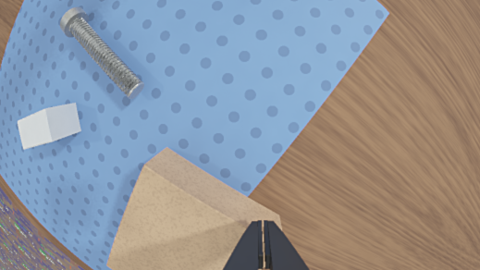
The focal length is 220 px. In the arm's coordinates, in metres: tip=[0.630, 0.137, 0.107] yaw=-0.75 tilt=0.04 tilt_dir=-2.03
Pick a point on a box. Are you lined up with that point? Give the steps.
Box: pixel (180, 230)
Where the gripper would land: (260, 189)
Offset right in the image ≈ -0.053 m
Offset up in the image ≈ -0.010 m
Image right, in the arm's axes = (cos(yaw), sin(yaw)) = (cos(-0.75), sin(-0.75)) = (0.732, -0.682)
Image up, in the arm's axes = (-sin(yaw), cos(yaw)) = (0.682, 0.732)
Move = offset right × image right + offset up × image up = -0.053 × (0.732, -0.682) + (-0.010) × (0.682, 0.732) = (-0.046, 0.029) m
Goal = tip + move = (0.630, 0.137) + (-0.046, 0.029) = (0.584, 0.166) m
Distance to move = √((-0.046)² + 0.029²) = 0.054 m
Lined up (within 0.02 m)? 0.054 ≥ 0.02, so no
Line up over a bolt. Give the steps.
Bolt: pixel (100, 52)
Where the gripper would land: (260, 189)
Offset right in the image ≈ -0.114 m
Offset up in the image ≈ 0.112 m
Image right, in the arm's axes = (cos(yaw), sin(yaw)) = (cos(-0.75), sin(-0.75)) = (0.732, -0.682)
Image up, in the arm's axes = (-sin(yaw), cos(yaw)) = (0.682, 0.732)
Move = offset right × image right + offset up × image up = -0.114 × (0.732, -0.682) + 0.112 × (0.682, 0.732) = (-0.007, 0.160) m
Goal = tip + move = (0.630, 0.137) + (-0.007, 0.160) = (0.623, 0.297) m
Distance to move = √((-0.007)² + 0.160²) = 0.160 m
Lined up already (within 0.02 m)? 0.160 ≥ 0.02, so no
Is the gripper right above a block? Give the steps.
Block: pixel (49, 125)
Where the gripper would land: (260, 189)
Offset right in the image ≈ -0.160 m
Offset up in the image ≈ 0.064 m
Image right, in the arm's axes = (cos(yaw), sin(yaw)) = (cos(-0.75), sin(-0.75)) = (0.732, -0.682)
Image up, in the arm's axes = (-sin(yaw), cos(yaw)) = (0.682, 0.732)
Move = offset right × image right + offset up × image up = -0.160 × (0.732, -0.682) + 0.064 × (0.682, 0.732) = (-0.073, 0.156) m
Goal = tip + move = (0.630, 0.137) + (-0.073, 0.156) = (0.557, 0.293) m
Distance to move = √((-0.073)² + 0.156²) = 0.172 m
Lined up (within 0.02 m)? 0.172 ≥ 0.02, so no
